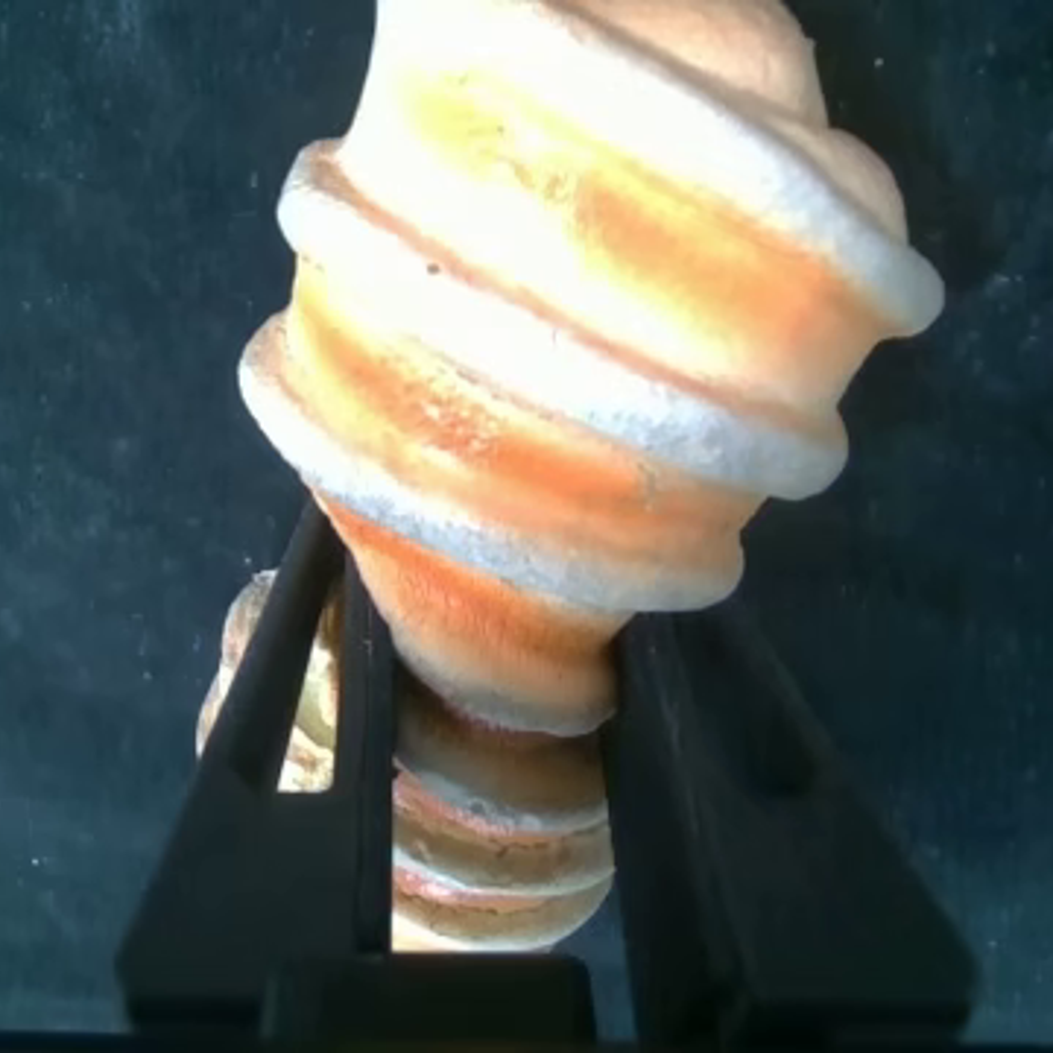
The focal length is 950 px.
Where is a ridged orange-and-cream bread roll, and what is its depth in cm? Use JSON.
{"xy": [612, 273], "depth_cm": 7.6}
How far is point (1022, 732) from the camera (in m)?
0.137
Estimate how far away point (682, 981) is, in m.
0.073
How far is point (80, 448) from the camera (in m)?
0.133
